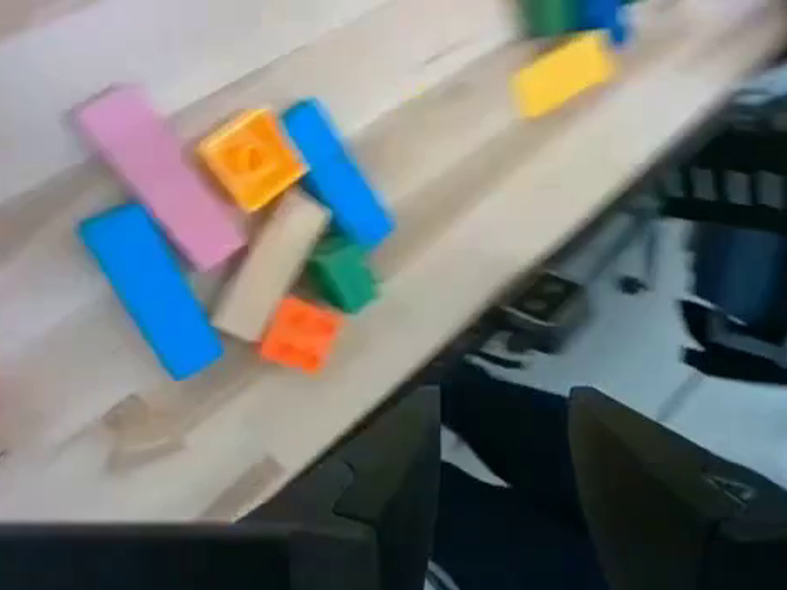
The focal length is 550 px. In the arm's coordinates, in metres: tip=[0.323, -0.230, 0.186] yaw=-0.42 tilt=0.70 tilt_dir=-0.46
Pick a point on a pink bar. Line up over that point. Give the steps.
Pink bar: pixel (164, 170)
Spot straight below the gripper: (218, 244)
Error right in the image ≈ -0.016 m
Error up in the image ≈ 0.031 m
Image right, in the arm's axes = (cos(yaw), sin(yaw)) = (cos(-0.42), sin(-0.42)) = (0.913, -0.408)
Image up, in the arm's axes = (-sin(yaw), cos(yaw)) = (0.408, 0.913)
Move = error right × image right + error up × image up = -0.016 × (0.913, -0.408) + 0.031 × (0.408, 0.913) = (-0.002, 0.035) m
Goal = tip + move = (0.323, -0.230) + (-0.002, 0.035) = (0.321, -0.195) m
Length of the move = √((-0.002)² + 0.035²) = 0.035 m
Lined up to begin with (within 0.02 m)? 0.035 ≥ 0.02, so no
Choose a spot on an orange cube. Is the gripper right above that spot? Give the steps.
Orange cube: pixel (254, 157)
Spot straight below the gripper: (218, 244)
Error right in the image ≈ 0.019 m
Error up in the image ≈ 0.035 m
Image right, in the arm's axes = (cos(yaw), sin(yaw)) = (cos(-0.42), sin(-0.42)) = (0.913, -0.408)
Image up, in the arm's axes = (-sin(yaw), cos(yaw)) = (0.408, 0.913)
Move = error right × image right + error up × image up = 0.019 × (0.913, -0.408) + 0.035 × (0.408, 0.913) = (0.032, 0.024) m
Goal = tip + move = (0.323, -0.230) + (0.032, 0.024) = (0.355, -0.206) m
Length of the move = √(0.032² + 0.024²) = 0.040 m
Lined up (within 0.02 m)? 0.040 ≥ 0.02, so no
